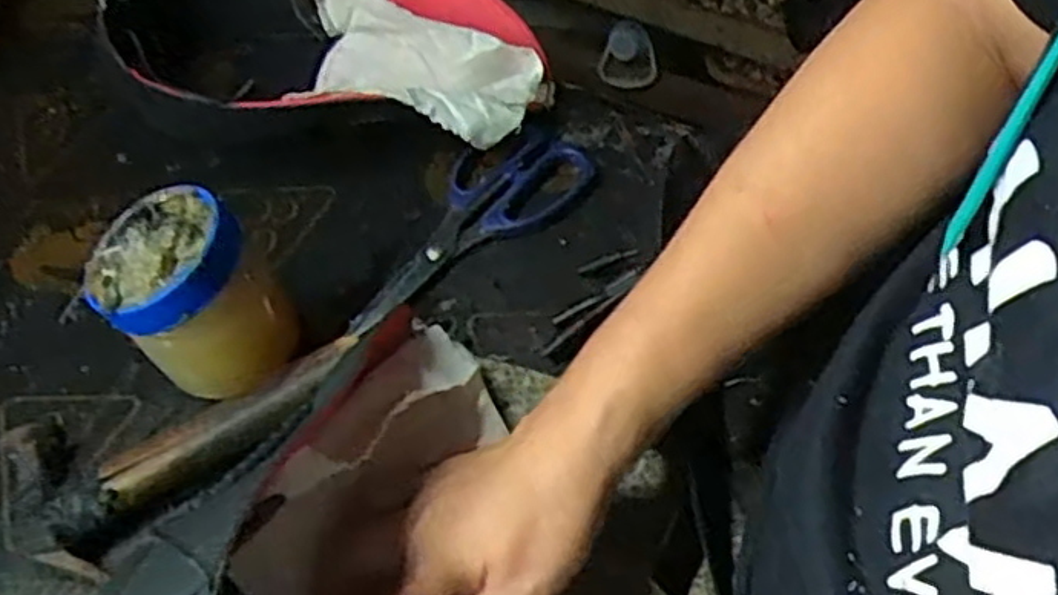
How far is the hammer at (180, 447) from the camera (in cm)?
48.9
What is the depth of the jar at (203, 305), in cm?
48.2
